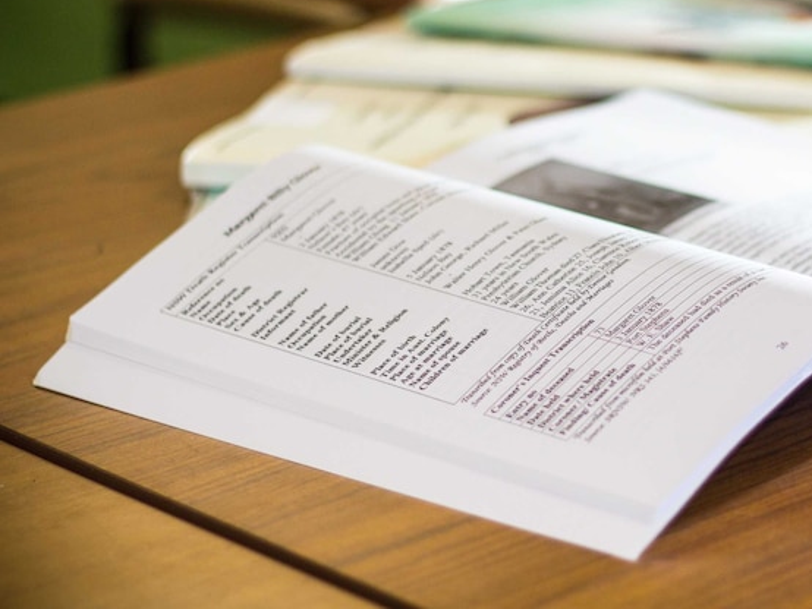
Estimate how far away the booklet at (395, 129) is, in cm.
165.2
